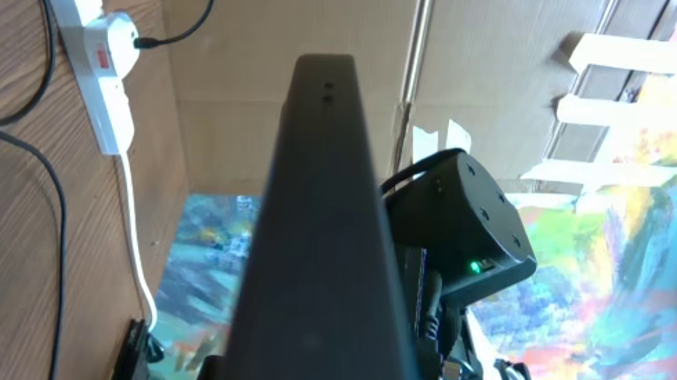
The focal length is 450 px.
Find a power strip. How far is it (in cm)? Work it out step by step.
Location: (97, 32)
Opposite edges: (73, 68), (135, 47)
Size in pixels = √((135 - 73)² + (68 - 47)²) = 65 px
True size ≈ 6.4 cm
Distance = focal length × true size / size in pixels = 450 × 6.4 / 65 = 44.3 cm
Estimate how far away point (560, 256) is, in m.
1.099
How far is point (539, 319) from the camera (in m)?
1.254
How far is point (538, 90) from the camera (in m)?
0.830
